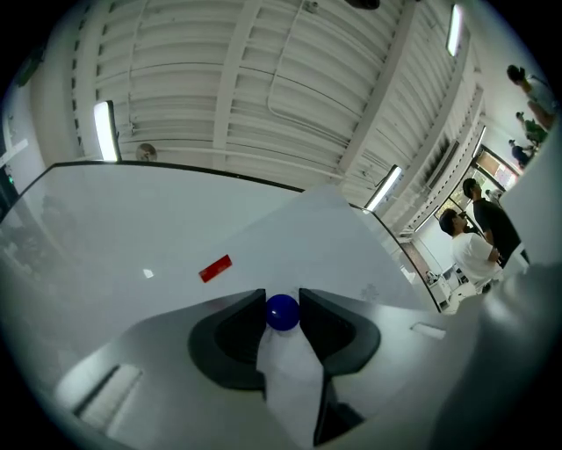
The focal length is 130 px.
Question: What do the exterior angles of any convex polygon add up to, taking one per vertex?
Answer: They always add up to 360 degrees.

Question: How far off is the spot at column 386, row 157 from whoever took this picture? Roughly is fine.
Answer: 5 feet

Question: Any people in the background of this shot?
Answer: Yes, on the right side.

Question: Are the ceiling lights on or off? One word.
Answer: On

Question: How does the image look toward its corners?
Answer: The corners darken to black from the wide fisheye-style lens.

